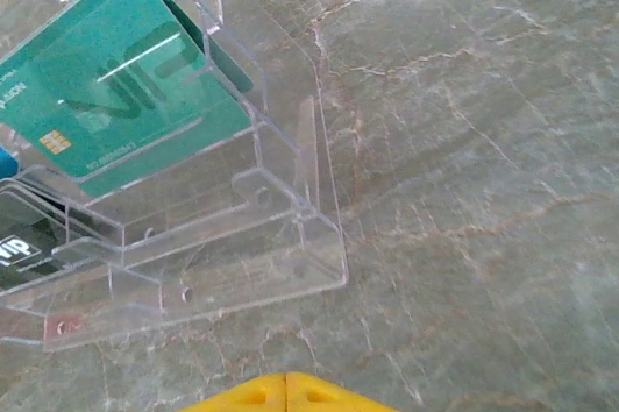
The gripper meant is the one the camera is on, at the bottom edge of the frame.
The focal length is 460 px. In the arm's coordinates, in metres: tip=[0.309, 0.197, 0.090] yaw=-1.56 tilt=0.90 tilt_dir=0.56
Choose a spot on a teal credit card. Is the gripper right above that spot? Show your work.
Teal credit card: at (112, 91)
Spot straight below the gripper: (412, 379)
Error right in the picture ≈ -0.069 m
Error up in the picture ≈ 0.094 m
Picture right, in the arm's axes = (cos(yaw), sin(yaw)) = (cos(-1.56), sin(-1.56)) = (0.011, -1.000)
Picture up, in the arm's axes = (-sin(yaw), cos(yaw)) = (1.000, 0.011)
Move = error right * picture right + error up * picture up = -0.069 * (0.011, -1.000) + 0.094 * (1.000, 0.011) = (0.093, 0.070) m
Target = tip + move = (0.309, 0.197) + (0.093, 0.070) = (0.402, 0.267) m
Distance to move = sqrt(0.093^2 + 0.070^2) = 0.116 m
Lined up (within 0.02 m)? 0.116 >= 0.02, so no
